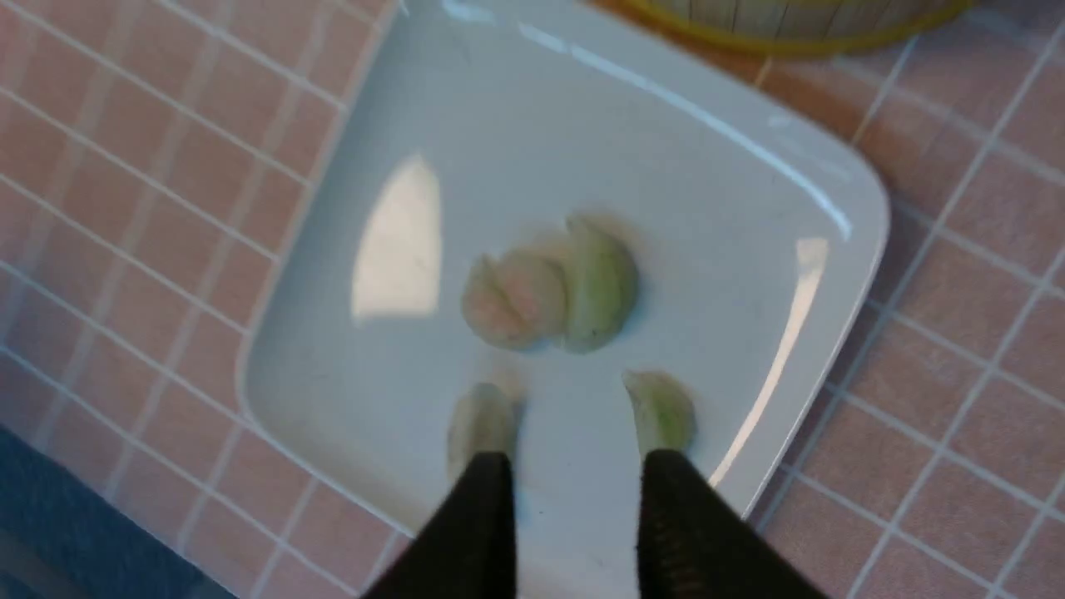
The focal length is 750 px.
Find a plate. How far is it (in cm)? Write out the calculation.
Pixel: (500, 125)
Opposite edges: (323, 179), (797, 427)
Span in the image = √((797 - 323)² + (427 - 179)²) = 535 px
True span ≈ 24.8 cm
Distance from the camera = focal length × true span / span in the image = 750 × 24.8 / 535 = 34.8 cm
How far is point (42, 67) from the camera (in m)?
0.393
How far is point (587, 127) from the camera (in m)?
0.344
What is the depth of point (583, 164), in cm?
34.7
